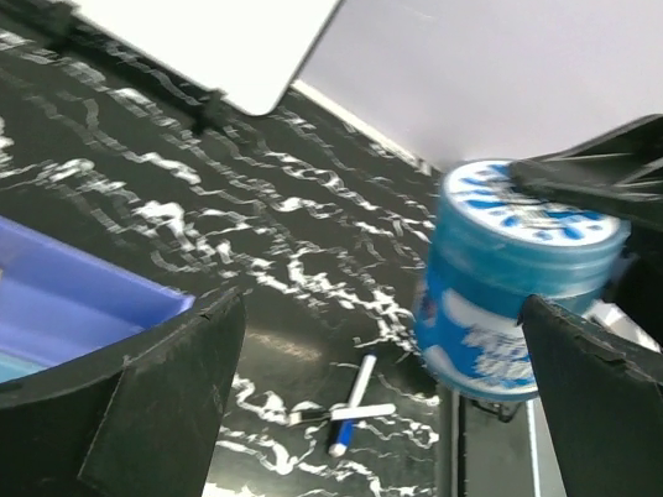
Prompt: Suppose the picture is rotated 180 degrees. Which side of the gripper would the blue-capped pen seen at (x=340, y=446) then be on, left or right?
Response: Right

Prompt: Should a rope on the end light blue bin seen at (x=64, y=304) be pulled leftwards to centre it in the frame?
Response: No

